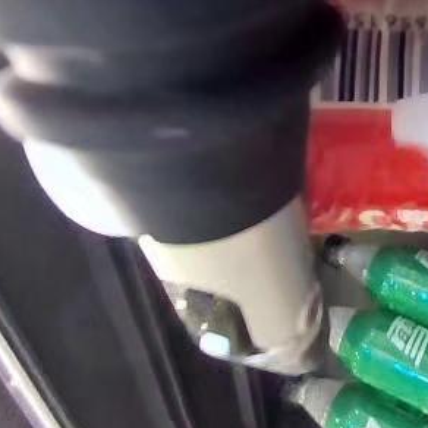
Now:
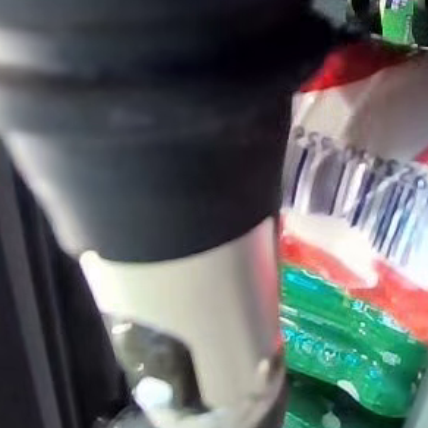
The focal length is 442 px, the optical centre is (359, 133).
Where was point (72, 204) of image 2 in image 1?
on the gripper
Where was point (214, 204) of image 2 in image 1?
on the gripper
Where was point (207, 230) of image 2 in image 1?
on the gripper
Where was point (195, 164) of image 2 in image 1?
on the gripper
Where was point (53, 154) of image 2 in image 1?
on the gripper
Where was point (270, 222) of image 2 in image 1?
on the gripper
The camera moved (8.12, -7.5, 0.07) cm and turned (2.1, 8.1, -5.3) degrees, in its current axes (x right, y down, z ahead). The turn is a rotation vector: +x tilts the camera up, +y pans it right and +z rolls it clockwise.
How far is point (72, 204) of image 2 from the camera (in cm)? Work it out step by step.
Same point in image 1: it moves with the camera, so can't triangulate
Estimated depth ≈ 6.0 cm
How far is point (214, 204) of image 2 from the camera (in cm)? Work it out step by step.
Same point in image 1: it moves with the camera, so can't triangulate
Estimated depth ≈ 6.4 cm
